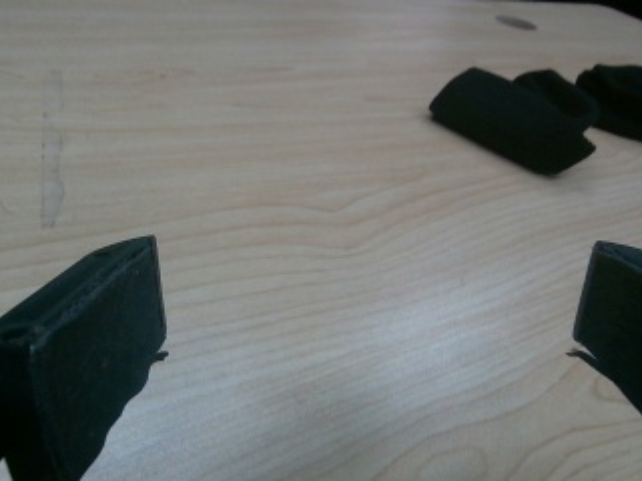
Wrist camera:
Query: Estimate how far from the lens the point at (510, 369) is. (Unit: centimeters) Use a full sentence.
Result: From the viewpoint of this photo, the point at (510, 369) is 15.6 centimeters away.
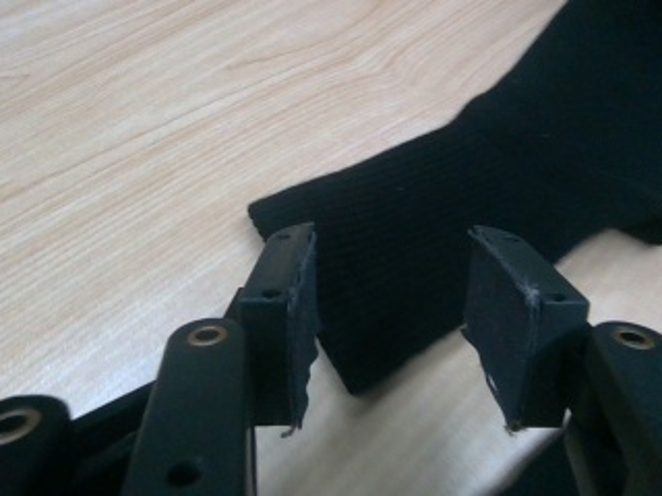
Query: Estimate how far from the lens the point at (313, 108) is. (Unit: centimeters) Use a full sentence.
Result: From the viewpoint of this photo, the point at (313, 108) is 19.1 centimeters away.
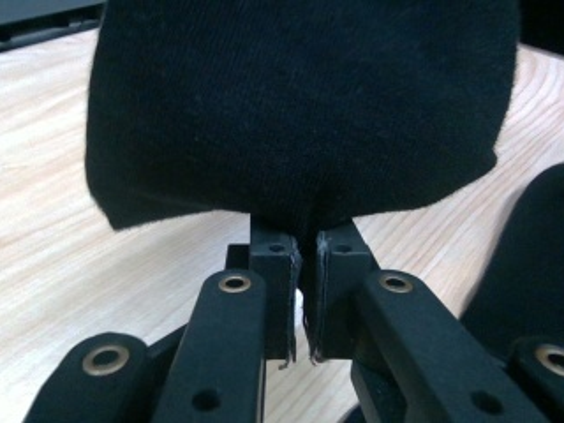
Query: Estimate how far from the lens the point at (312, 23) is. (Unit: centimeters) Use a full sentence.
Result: From the viewpoint of this photo, the point at (312, 23) is 7.5 centimeters away.
